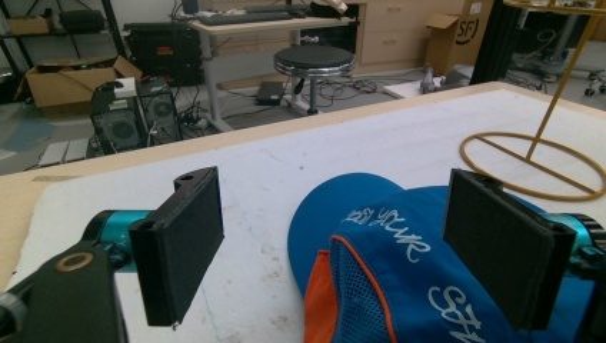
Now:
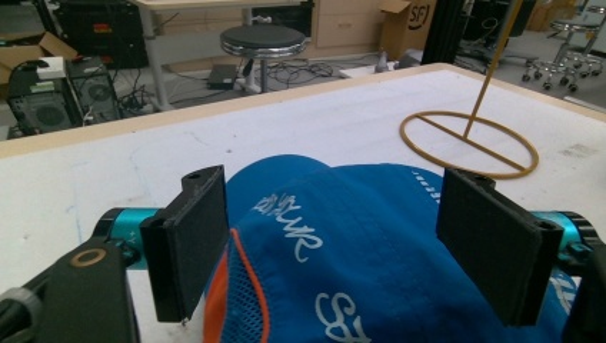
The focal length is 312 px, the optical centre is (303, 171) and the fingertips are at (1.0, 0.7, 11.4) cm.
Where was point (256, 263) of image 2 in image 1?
[370, 263]
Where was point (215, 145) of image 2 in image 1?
[288, 162]
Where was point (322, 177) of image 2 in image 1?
[418, 196]
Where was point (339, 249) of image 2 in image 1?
[445, 253]
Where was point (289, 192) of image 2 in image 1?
[388, 206]
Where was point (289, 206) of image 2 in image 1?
[394, 218]
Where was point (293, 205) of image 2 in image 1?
[398, 217]
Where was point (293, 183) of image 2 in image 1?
[387, 199]
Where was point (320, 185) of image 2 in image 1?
[419, 201]
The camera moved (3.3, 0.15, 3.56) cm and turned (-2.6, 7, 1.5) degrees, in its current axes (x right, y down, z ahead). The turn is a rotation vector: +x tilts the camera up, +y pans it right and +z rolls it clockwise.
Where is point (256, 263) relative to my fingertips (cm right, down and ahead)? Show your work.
Same point in image 1: (370, 263)
Lens distortion: small
Corrected for the turn = (370, 263) rotated by (2.6, -7, -1.5) degrees = (333, 245)
Shift in x = 333 - 256 = 77 px
Pixels from centre = 333 - 303 = 30 px
Depth = (focal length * move right - pixels from centre * move ahead) / shift = (312 * 3.3 - 30 * 3.56) / 77 = (1029.6 - 106.8) / 77 = 922.8 / 77 = 12.0 cm
Right of the camera = (x - centre x) * depth / focal length = (256 - 303) * 12.0 / 312 = -1.8 cm
Down from the camera = (y - centre y) * depth / focal length = (263 - 171) * 12.0 / 312 = 3.5 cm
Offset = (right, down, depth) - fingertips = (-1.8, 3.5, 12.0) - (1.0, 0.7, 11.4) = (-2.8, 2.8, 0.6) cm
If I closed now, would that point be between the fingertips? no
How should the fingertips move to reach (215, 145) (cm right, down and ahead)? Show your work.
Same point in image 1: (288, 162)
Lens distortion: small
Corrected for the turn = (288, 162) rotated by (2.6, -7, -1.5) degrees = (249, 148)
Shift in x = 249 - 215 = 34 px
Pixels from centre = 249 - 303 = -54 px
Depth = (focal length * move right - pixels from centre * move ahead) / shift = (312 * 3.3 - (-54) * 3.56) / 34 = (1029.6 - (-192.24)) / 34 = 1221.84 / 34 = 35.9 cm
Right of the camera = (x - centre x) * depth / focal length = (215 - 303) * 35.9 / 312 = -10.1 cm
Down from the camera = (y - centre y) * depth / focal length = (145 - 171) * 35.9 / 312 = -3.0 cm
Offset = (right, down, depth) - fingertips = (-10.1, -3.0, 35.9) - (1.0, 0.7, 11.4) = (-11.1, -3.7, 24.5) cm
If I closed now, would that point be between the fingertips? no
